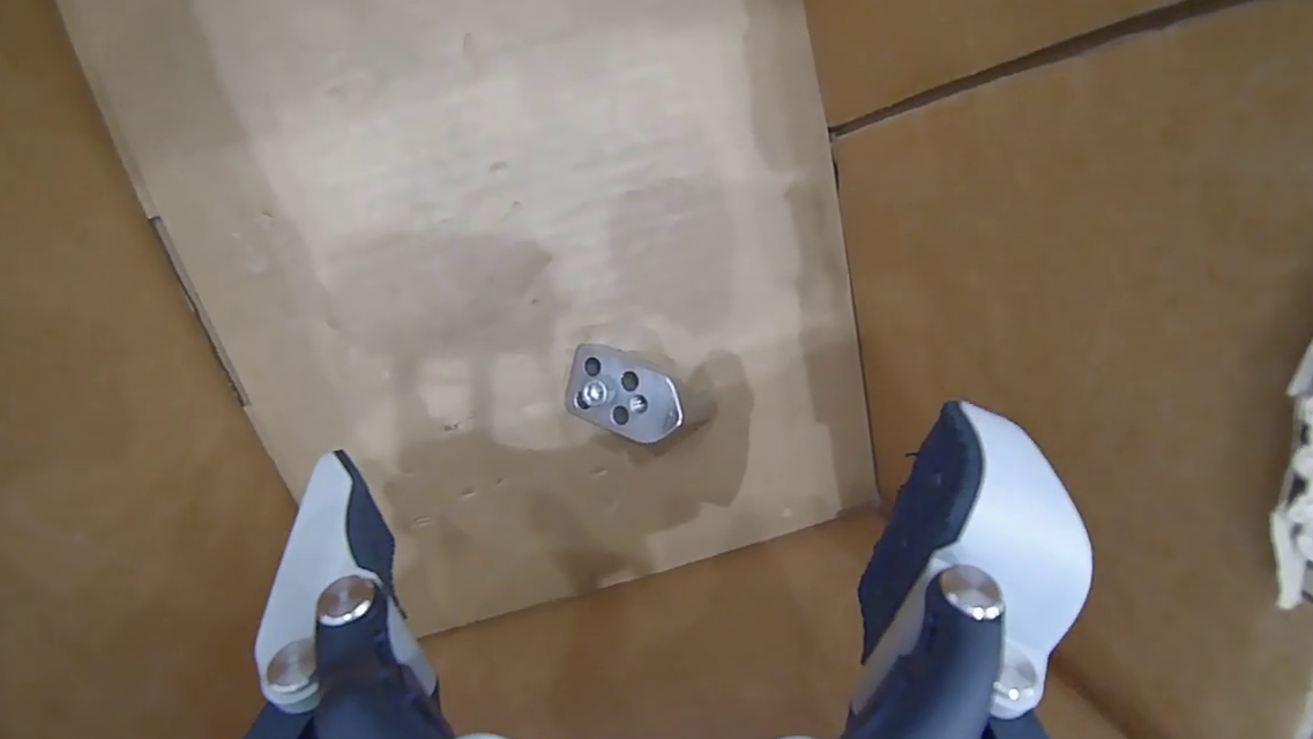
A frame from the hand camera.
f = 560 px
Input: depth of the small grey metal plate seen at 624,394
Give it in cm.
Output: Approx. 18.3 centimeters
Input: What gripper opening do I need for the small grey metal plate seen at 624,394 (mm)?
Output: Approx. 27 millimeters
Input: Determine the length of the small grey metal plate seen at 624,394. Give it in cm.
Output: Approx. 4.4 centimeters
